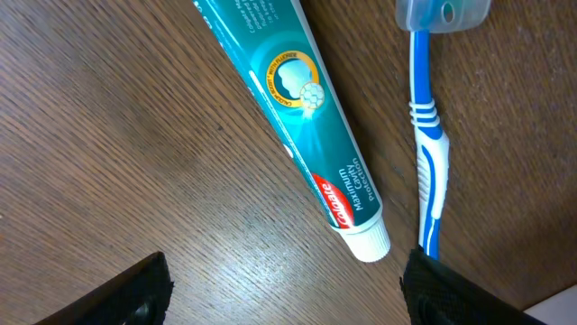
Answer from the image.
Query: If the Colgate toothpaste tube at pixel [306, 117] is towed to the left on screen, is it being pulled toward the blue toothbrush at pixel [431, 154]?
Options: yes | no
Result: no
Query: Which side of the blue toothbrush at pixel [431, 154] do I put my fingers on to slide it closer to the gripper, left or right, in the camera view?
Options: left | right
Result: right
